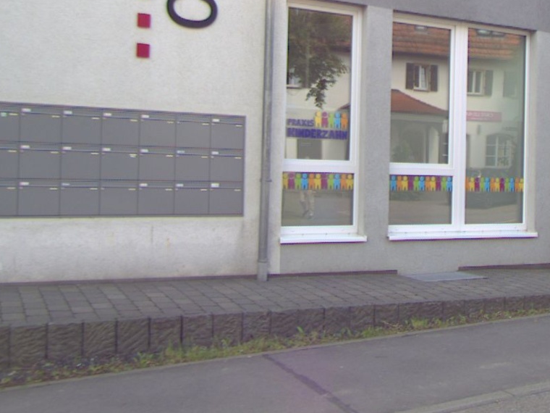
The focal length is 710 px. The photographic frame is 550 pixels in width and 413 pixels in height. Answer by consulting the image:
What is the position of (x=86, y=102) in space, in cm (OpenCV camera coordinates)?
(-182, -98, 700)

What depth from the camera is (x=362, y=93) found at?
823 cm

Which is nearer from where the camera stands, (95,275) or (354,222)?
(95,275)

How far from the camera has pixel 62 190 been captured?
6.98 m

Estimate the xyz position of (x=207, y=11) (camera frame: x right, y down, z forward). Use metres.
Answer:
(-0.71, -1.97, 7.47)

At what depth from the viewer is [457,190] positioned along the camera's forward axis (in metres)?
9.01

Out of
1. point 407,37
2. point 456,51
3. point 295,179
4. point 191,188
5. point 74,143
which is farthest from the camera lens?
point 407,37

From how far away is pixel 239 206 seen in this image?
7698mm

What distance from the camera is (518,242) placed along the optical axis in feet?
30.6

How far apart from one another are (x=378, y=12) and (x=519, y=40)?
2370 mm

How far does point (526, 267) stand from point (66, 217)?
566 cm

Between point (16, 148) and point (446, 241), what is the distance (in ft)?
16.6

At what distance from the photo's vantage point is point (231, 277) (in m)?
7.69

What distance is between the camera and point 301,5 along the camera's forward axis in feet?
26.3

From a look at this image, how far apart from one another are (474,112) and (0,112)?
6317 millimetres

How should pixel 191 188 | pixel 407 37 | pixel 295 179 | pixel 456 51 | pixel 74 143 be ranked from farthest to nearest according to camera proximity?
pixel 407 37 > pixel 456 51 > pixel 295 179 > pixel 191 188 > pixel 74 143

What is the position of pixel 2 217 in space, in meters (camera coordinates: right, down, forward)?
(-2.50, 0.08, 6.79)

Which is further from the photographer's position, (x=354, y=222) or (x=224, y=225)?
(x=354, y=222)

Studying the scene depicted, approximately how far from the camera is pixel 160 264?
740 centimetres

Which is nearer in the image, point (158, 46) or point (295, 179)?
point (158, 46)

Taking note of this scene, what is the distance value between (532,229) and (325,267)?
314 cm

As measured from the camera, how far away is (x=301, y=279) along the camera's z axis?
25.7 feet

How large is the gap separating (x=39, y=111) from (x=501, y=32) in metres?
6.27
